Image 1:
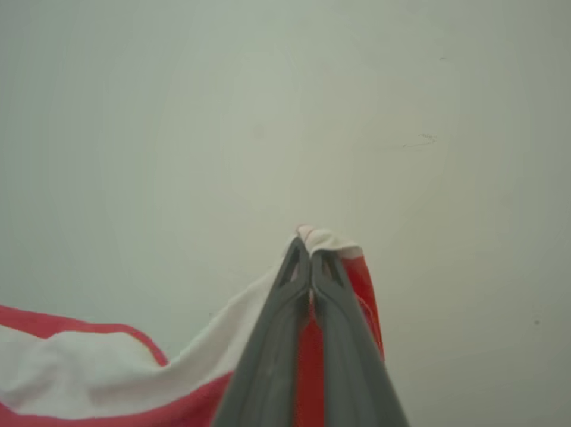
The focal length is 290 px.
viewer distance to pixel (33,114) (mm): 657
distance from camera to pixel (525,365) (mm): 379
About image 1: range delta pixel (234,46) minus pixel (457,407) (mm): 174
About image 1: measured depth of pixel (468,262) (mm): 408
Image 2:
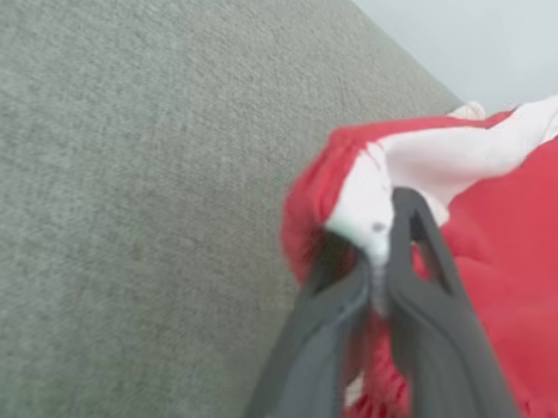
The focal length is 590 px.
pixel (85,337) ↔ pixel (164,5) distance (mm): 103
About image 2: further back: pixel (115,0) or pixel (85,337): pixel (115,0)
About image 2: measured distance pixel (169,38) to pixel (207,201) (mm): 52
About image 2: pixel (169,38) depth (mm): 167
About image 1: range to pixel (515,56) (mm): 373
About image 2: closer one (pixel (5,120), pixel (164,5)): pixel (5,120)
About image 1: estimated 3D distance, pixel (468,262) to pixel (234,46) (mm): 574
